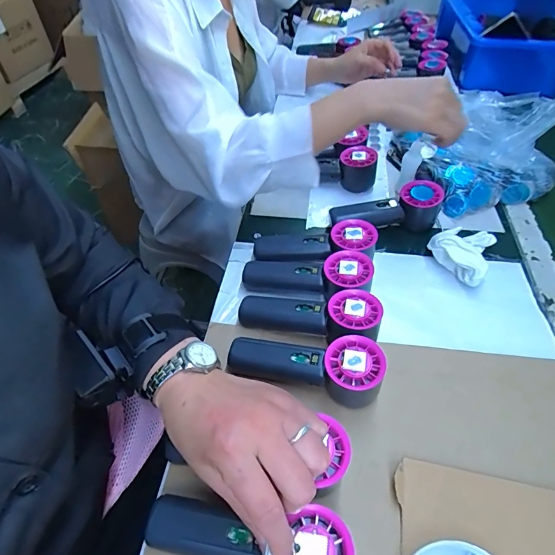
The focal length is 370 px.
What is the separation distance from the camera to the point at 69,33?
1.68 m

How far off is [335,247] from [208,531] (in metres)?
0.32

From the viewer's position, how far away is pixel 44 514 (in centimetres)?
20.9

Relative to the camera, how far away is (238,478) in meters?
0.23

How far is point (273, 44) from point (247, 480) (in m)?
0.86

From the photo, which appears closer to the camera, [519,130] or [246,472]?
[246,472]

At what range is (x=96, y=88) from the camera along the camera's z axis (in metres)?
1.73

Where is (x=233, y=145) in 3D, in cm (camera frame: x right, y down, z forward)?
(-5.3, -15.7, 43.3)

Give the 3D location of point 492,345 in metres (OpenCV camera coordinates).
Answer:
(0.245, 0.077, 0.417)

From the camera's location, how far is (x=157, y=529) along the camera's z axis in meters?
0.28

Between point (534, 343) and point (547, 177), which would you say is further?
point (547, 177)

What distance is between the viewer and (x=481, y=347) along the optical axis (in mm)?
414

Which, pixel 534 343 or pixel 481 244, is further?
pixel 481 244

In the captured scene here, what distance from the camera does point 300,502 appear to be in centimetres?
22.9

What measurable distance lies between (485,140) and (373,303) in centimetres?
37.6

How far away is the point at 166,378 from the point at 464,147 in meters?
0.58

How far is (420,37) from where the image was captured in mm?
912

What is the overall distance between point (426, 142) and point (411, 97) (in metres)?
0.23

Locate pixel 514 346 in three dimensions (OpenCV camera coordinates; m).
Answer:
(0.269, 0.079, 0.415)

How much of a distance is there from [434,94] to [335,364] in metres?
0.31

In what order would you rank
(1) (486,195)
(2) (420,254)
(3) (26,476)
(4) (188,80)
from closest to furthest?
1. (3) (26,476)
2. (4) (188,80)
3. (2) (420,254)
4. (1) (486,195)

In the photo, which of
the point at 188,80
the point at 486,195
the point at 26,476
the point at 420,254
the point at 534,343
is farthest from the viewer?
the point at 486,195

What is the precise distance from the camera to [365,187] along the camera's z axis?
591 mm
